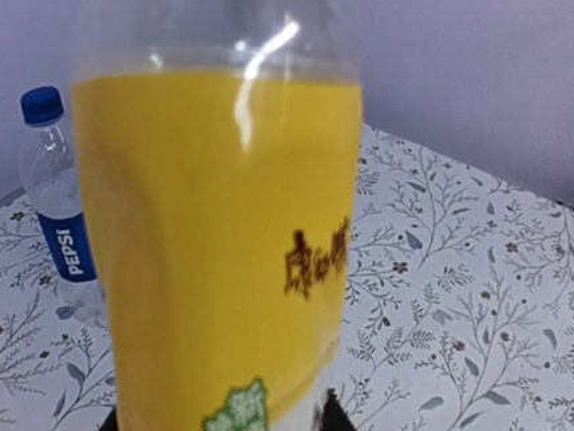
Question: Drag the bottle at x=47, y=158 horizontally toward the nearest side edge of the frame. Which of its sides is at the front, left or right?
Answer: left

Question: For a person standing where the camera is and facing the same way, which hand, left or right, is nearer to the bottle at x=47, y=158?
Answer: left

